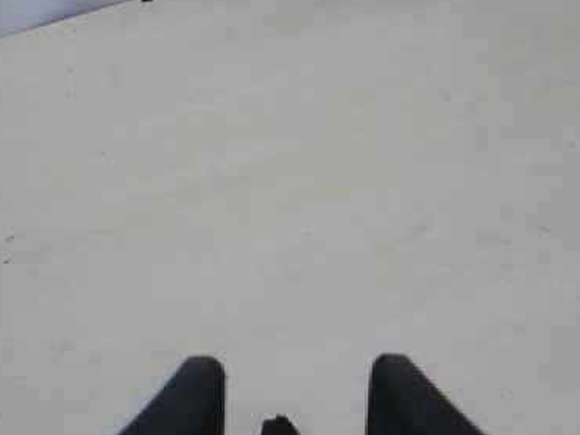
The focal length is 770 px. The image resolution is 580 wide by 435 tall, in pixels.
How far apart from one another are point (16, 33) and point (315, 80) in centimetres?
19.1

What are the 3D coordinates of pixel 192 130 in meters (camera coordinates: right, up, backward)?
(-0.048, 0.043, -0.380)

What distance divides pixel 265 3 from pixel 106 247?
19.1cm

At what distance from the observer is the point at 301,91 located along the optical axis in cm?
39.0

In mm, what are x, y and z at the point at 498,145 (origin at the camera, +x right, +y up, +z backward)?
(93, 32, -347)

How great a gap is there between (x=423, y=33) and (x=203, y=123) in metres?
0.127

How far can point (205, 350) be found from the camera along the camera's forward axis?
0.954ft

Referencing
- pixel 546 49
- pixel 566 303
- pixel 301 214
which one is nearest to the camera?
pixel 566 303

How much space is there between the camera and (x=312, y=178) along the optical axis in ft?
1.138

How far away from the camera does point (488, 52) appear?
39.4 cm

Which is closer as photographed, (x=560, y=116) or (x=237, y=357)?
(x=237, y=357)

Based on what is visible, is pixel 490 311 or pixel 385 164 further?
pixel 385 164

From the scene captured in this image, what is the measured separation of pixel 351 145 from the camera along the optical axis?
35.8 cm

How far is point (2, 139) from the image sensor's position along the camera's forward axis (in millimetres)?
393

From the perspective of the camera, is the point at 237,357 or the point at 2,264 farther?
the point at 2,264

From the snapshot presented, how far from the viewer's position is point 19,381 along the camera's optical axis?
0.953ft

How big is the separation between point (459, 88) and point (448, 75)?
11mm

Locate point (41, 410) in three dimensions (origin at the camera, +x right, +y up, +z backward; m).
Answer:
(-0.092, -0.071, -0.281)

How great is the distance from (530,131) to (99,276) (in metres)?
0.201

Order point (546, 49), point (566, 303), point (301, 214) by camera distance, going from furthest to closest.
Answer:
point (546, 49) > point (301, 214) > point (566, 303)

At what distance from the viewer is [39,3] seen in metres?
0.449

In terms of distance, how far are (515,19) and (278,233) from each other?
184mm

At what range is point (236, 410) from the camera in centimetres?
27.1
